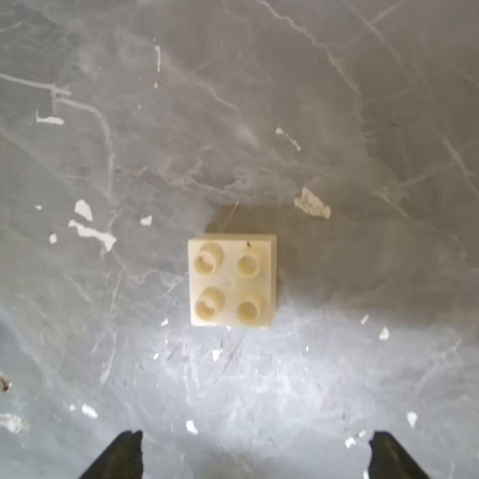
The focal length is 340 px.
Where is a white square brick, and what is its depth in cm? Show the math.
Location: (233, 281)
Edges: (232, 234), (232, 327)
Size in pixels = 327 - 234 = 93 px
Real size ~ 3.4 cm
Distance from the camera = focal length * real size / size in pixels = 340 * 3.4 / 93 = 12.4 cm
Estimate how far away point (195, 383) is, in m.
0.16
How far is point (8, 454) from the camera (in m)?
0.19
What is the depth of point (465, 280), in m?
0.14
